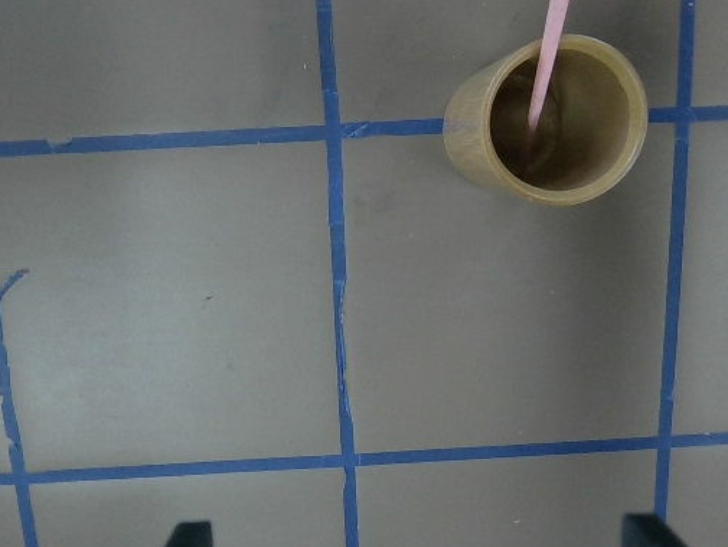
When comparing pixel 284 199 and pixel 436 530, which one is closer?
pixel 284 199

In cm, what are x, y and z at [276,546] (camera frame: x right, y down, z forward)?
(-6.8, 21.0, 51.1)

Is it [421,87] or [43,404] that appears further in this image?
[43,404]

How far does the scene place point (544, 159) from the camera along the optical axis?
442mm

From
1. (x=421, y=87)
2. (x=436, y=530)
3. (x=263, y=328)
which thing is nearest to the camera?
(x=421, y=87)

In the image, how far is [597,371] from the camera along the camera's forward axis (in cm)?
49.0

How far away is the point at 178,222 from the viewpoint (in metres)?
0.462

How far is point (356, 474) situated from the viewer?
501 mm

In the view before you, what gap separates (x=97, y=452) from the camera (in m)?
0.493

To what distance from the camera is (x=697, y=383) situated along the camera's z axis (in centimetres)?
49.3

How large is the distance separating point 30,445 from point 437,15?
0.419 m

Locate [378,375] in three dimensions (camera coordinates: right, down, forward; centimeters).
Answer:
(1.0, 7.5, 48.7)

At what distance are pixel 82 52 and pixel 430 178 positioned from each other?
0.242 m

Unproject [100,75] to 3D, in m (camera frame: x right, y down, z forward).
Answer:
(-0.173, -0.129, 0.442)

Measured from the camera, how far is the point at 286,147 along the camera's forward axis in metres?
0.454

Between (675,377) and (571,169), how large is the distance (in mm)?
200

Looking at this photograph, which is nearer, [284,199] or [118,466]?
[284,199]

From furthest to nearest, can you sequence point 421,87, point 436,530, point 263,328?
point 436,530
point 263,328
point 421,87

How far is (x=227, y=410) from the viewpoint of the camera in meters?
0.489

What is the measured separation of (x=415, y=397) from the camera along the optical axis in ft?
1.609

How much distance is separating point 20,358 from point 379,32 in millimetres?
338

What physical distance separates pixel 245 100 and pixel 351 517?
0.314 m

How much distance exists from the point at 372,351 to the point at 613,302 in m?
0.176
